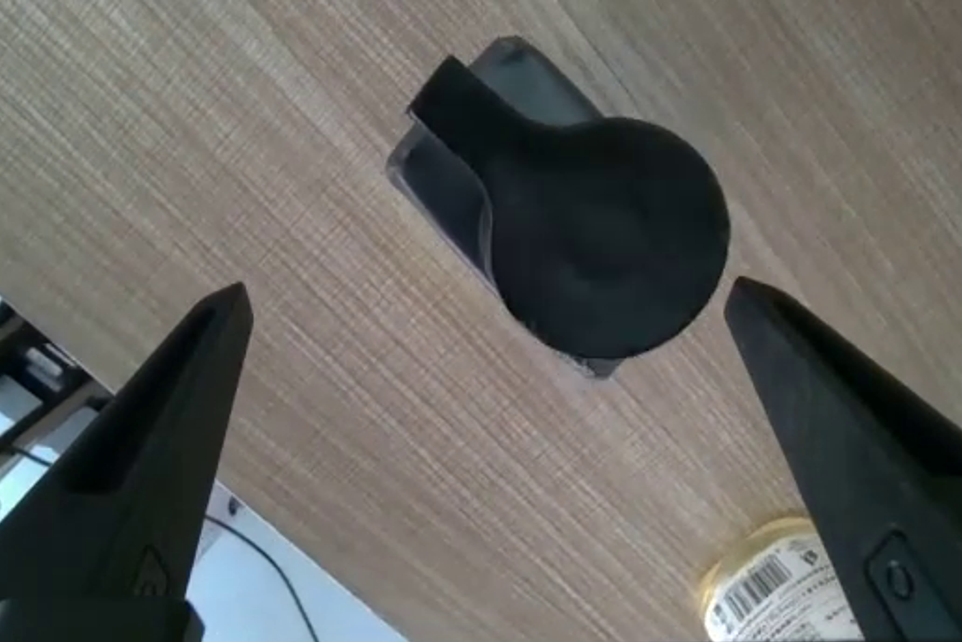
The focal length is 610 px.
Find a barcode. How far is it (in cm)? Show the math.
Pixel: (769, 575)
Edge pixels: (730, 609), (782, 564)
Apparent span = √((782 - 730)² + (609 - 564)²) = 69 px
Real span ≈ 2.5 cm
Distance from the camera = focal length × real span / apparent span = 610 × 2.5 / 69 = 22.1 cm
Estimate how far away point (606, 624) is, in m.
0.251
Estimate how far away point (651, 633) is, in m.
0.252
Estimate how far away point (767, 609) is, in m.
0.211
